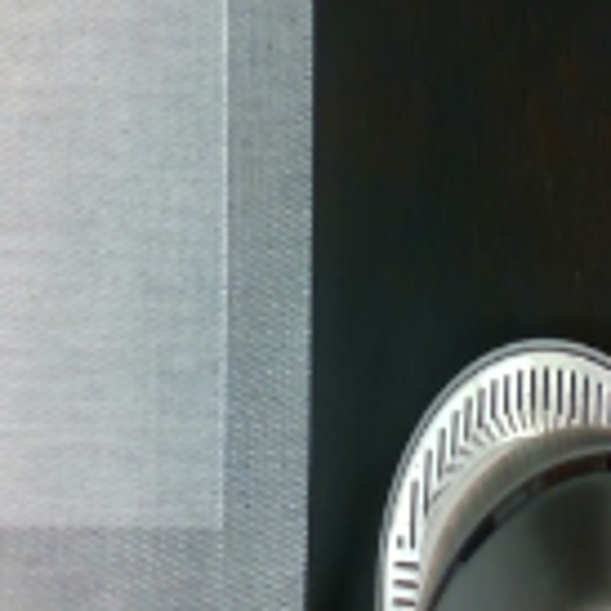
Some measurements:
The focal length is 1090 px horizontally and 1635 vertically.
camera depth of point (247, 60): 53.0 centimetres
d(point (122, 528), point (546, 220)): 22.5 centimetres
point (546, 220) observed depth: 50.6 centimetres
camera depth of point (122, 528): 53.6 centimetres
